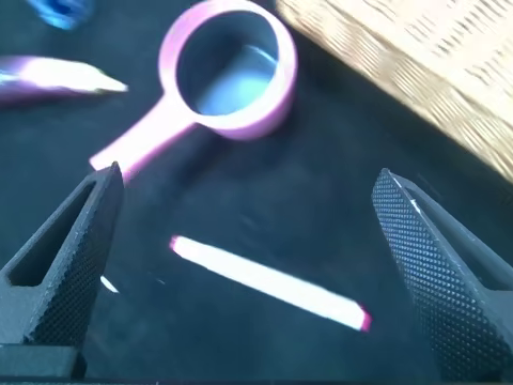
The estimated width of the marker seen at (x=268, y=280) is 0.02 m.
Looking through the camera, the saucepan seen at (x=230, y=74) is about 0.29 m away.
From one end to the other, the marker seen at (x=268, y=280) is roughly 0.17 m.
